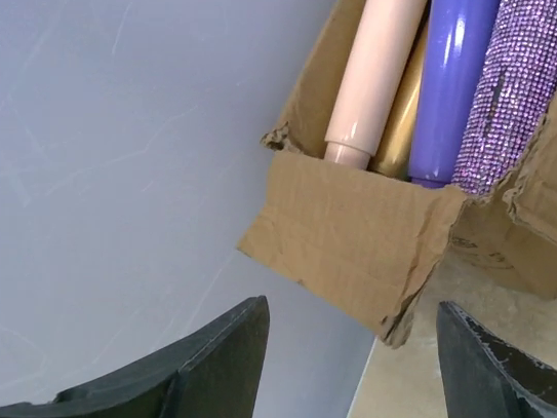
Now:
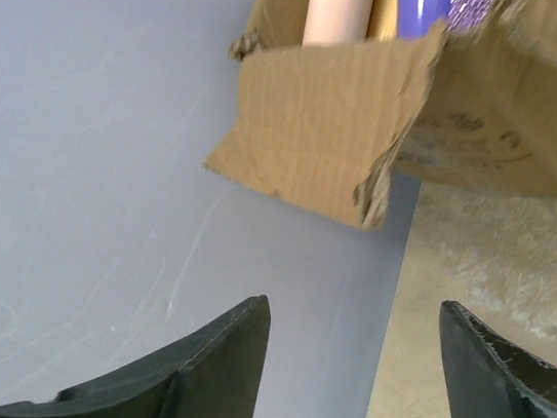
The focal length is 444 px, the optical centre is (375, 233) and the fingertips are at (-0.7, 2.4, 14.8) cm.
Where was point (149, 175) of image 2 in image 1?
[178, 239]
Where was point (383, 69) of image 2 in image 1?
[404, 208]
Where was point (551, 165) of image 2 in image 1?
[525, 277]
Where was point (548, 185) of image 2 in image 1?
[521, 285]
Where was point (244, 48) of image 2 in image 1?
[276, 139]
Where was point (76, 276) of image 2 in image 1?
[100, 325]
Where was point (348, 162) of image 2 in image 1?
[369, 275]
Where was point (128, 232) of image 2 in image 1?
[151, 288]
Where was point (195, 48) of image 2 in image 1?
[231, 130]
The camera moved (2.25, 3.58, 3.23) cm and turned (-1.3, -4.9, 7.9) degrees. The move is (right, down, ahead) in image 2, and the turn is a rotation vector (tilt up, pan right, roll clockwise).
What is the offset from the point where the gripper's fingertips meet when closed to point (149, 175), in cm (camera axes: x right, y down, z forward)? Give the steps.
In image 1: (178, 239)
Lens distortion: small
With the camera's turn undone = (178, 239) rotated by (1.3, 4.9, -7.9) degrees = (224, 252)
Shift in y = 252 - 175 = 77 px
Pixels from centre = 252 - 233 = 19 px
Depth = (focal length * move down - pixels from centre * move ahead) / shift = (444 * 3.58 - 19 * 3.23) / 77 = (1589.52 - 61.37) / 77 = 1528.15 / 77 = 19.8 cm
Right of the camera = (x - centre x) * depth / focal length = (149 - 375) * 19.8 / 444 = -10.1 cm
Down from the camera = (y - centre y) * depth / focal length = (175 - 233) * 19.8 / 444 = -2.6 cm
From the fingertips = (right, down, depth) - fingertips = (-10.1, -2.6, 19.8) - (-0.7, 2.4, 14.8) = (-9.4, -5.0, 5.0) cm
Between the fingers? no
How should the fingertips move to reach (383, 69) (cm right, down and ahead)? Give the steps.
In image 1: (404, 208)
Lens distortion: small
With the camera's turn undone = (404, 208) rotated by (1.3, 4.9, -7.9) degrees = (438, 191)
Shift in y = 191 - 69 = 122 px
Pixels from centre = 191 - 233 = -42 px
Depth = (focal length * move down - pixels from centre * move ahead) / shift = (444 * 3.58 - (-42) * 3.23) / 122 = (1589.52 - (-135.66)) / 122 = 1725.18 / 122 = 14.1 cm
Right of the camera = (x - centre x) * depth / focal length = (383 - 375) * 14.1 / 444 = 0.3 cm
Down from the camera = (y - centre y) * depth / focal length = (69 - 233) * 14.1 / 444 = -5.2 cm
From the fingertips = (right, down, depth) - fingertips = (0.3, -5.2, 14.1) - (-0.7, 2.4, 14.8) = (1.0, -7.6, -0.7) cm
Between the fingers? no
